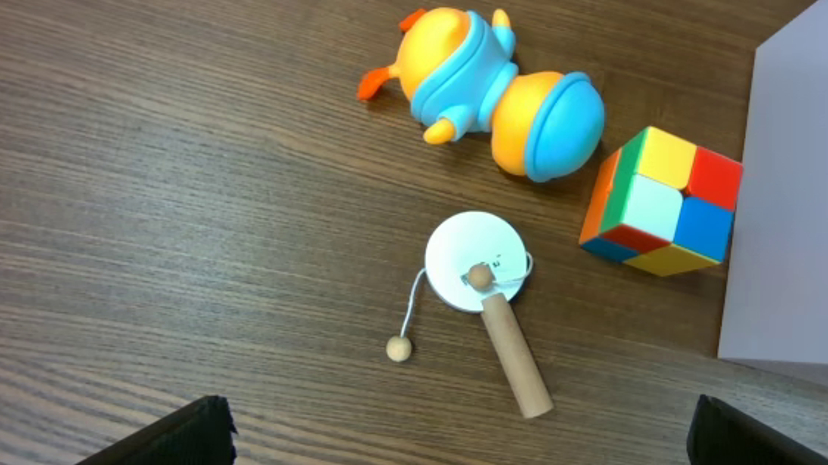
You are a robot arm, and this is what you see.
The arm sets a ruler down so it separates the wooden handle from the colour cube at pixel <660, 214>. Which side of the ruler is the wooden handle on in the image, left or right?
left
Should someone push the colour cube at pixel <660, 214> rightward, as the camera sees it, to bring it within the gripper's reach?
no
